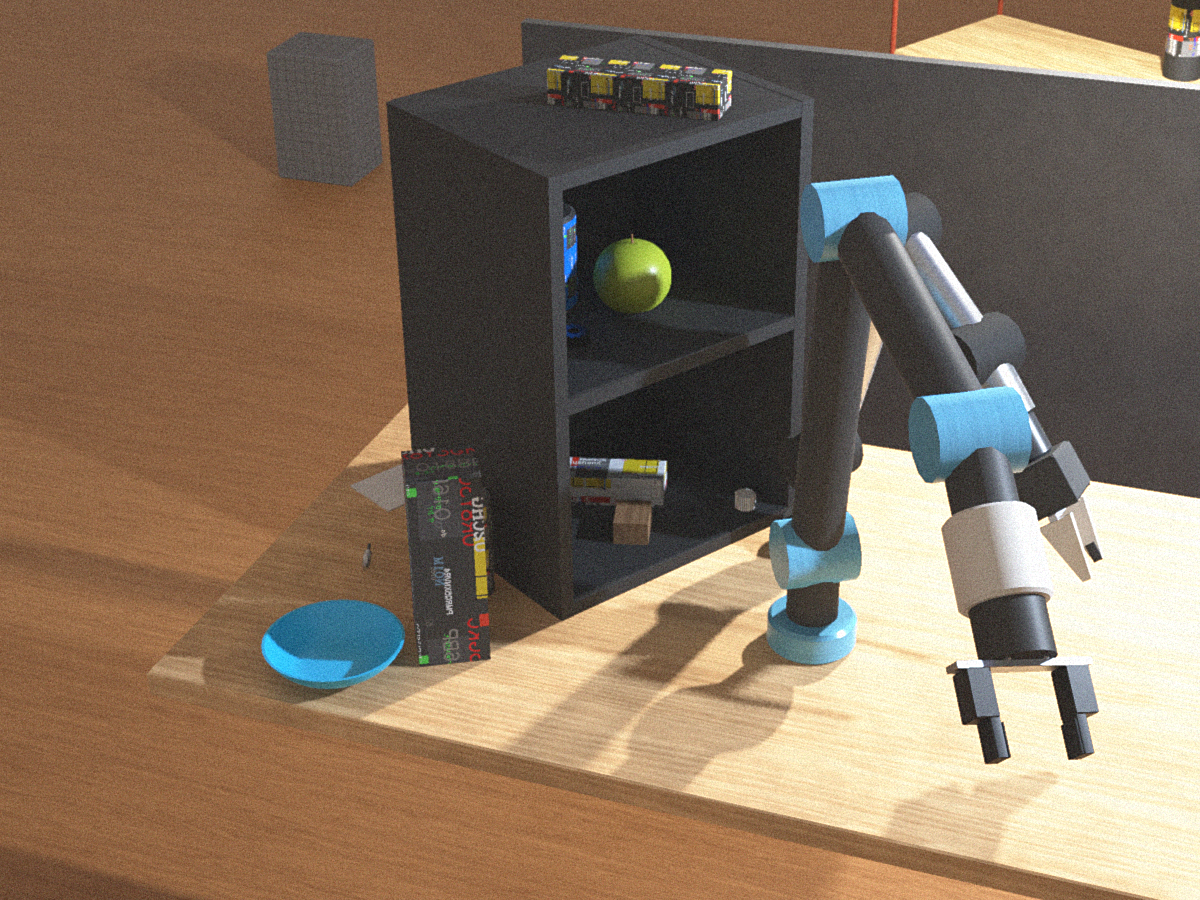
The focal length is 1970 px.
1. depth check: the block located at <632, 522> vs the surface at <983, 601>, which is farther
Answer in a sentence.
Of the two, the block located at <632, 522> and the surface at <983, 601>, the farther is the block located at <632, 522>.
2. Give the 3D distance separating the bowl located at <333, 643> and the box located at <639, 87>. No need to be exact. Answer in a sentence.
The 3D distance between the bowl located at <333, 643> and the box located at <639, 87> comes to 2 feet.
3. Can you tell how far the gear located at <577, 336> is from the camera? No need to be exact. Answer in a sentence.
The z-distance from the camera to the gear located at <577, 336> is 7 feet.
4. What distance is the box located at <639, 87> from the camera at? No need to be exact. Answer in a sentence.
The box located at <639, 87> sits 6 feet from the camera.
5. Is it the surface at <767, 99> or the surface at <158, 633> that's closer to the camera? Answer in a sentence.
Measured from the camera, the closer of the surface at <767, 99> and the surface at <158, 633> is the surface at <767, 99>.
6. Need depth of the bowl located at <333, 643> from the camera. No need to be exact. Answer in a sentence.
The range from the camera to the bowl located at <333, 643> is 7 feet.
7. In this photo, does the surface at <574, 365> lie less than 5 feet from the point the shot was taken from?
no
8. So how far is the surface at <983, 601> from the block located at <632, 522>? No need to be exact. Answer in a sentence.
The distance of the surface at <983, 601> from the block located at <632, 522> is about 2 feet.
